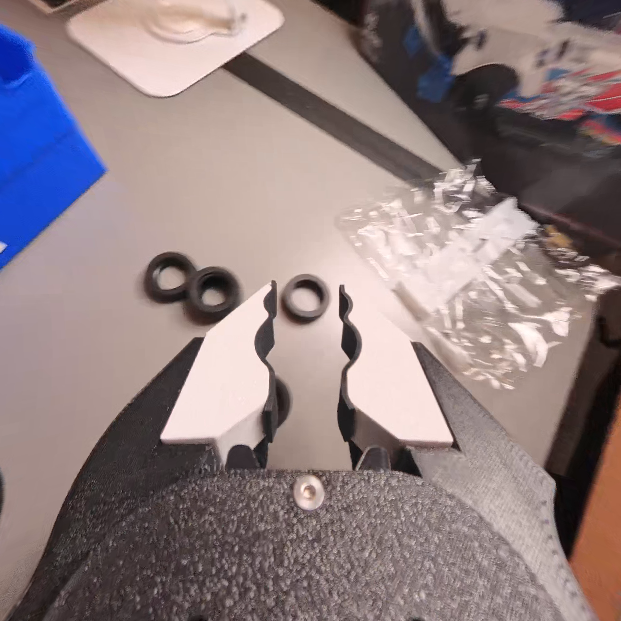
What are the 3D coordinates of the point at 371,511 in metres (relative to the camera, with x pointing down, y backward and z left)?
(0.036, -0.047, -0.011)

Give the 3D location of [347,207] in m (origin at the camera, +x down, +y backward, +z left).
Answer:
(-0.112, -0.282, -0.040)

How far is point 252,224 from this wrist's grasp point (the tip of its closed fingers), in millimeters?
146

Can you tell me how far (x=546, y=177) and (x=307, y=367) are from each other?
0.291 m

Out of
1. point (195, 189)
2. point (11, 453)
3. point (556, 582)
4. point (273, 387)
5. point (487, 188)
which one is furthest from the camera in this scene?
point (487, 188)

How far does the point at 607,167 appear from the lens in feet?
0.699

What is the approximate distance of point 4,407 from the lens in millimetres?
198

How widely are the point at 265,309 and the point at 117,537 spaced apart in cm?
7.7

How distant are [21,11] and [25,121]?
29.1 cm

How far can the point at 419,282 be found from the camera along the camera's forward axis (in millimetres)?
253

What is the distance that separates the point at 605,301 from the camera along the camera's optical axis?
27.2 centimetres

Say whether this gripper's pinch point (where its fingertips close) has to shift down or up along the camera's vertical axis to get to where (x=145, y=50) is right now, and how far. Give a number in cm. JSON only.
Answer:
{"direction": "up", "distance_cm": 29.5}

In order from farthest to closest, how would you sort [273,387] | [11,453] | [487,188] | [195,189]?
1. [487,188]
2. [195,189]
3. [11,453]
4. [273,387]

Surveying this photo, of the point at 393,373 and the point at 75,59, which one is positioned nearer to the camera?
the point at 393,373

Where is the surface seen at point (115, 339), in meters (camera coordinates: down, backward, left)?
(0.024, -0.220, 0.164)

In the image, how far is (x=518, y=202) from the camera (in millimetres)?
282

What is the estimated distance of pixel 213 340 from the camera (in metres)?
0.093

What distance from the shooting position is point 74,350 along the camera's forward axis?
21.4 centimetres

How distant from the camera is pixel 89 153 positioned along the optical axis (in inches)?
9.35

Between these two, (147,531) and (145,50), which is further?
(145,50)

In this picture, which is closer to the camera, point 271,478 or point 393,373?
point 271,478

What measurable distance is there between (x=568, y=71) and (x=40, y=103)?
39.7cm

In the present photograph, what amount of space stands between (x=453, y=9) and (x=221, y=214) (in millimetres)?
289

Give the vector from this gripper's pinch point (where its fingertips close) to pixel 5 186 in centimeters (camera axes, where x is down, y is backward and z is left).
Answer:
(-7.9, -4.3, 22.9)

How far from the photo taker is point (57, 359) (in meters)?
0.211

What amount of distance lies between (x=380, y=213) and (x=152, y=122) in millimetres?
270

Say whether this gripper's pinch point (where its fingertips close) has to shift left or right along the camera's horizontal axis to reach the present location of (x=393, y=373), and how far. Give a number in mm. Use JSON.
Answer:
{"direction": "right", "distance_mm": 25}
